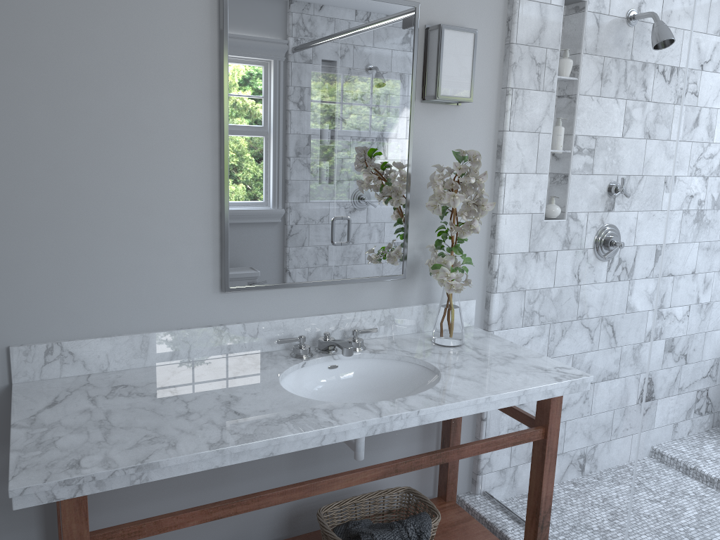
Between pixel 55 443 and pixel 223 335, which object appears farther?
pixel 223 335

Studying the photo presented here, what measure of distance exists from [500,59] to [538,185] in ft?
9.94

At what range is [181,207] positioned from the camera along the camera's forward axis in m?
1.93

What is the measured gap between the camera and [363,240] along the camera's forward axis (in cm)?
223

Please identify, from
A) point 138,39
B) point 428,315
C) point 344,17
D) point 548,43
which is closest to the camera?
point 138,39

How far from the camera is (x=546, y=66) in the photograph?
18.4 ft

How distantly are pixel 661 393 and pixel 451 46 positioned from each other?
3.38 meters

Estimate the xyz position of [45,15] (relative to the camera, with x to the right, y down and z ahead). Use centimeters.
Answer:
(-84, -68, 167)

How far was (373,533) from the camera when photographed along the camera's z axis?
197 cm

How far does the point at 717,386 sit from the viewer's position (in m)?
4.54

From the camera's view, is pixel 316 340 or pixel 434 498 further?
pixel 434 498

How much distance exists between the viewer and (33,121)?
1703 mm

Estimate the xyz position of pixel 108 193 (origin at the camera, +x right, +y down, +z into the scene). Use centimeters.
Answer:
(-74, -22, 183)

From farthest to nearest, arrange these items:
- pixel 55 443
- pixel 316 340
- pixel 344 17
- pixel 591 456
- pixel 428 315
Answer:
1. pixel 591 456
2. pixel 428 315
3. pixel 316 340
4. pixel 344 17
5. pixel 55 443

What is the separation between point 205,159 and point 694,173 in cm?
434

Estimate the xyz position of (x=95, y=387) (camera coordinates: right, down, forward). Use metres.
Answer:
(-0.76, 0.33, 1.78)

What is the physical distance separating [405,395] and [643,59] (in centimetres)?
451

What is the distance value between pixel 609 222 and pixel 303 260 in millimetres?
3515

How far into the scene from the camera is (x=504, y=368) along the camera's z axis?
206cm

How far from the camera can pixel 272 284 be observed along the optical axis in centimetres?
209

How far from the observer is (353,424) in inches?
63.4

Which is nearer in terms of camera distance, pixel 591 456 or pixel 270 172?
pixel 270 172

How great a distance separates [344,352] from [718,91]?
463 cm
